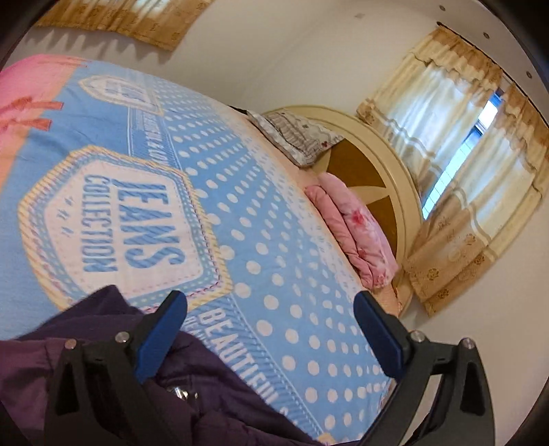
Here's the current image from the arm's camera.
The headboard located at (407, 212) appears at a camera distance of 40.3 in.
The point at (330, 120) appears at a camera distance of 51.3 in.
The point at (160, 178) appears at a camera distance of 13.8 in.
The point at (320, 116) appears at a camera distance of 52.8 in.
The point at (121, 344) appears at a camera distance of 2.2 in.
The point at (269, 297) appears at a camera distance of 14.1 in.
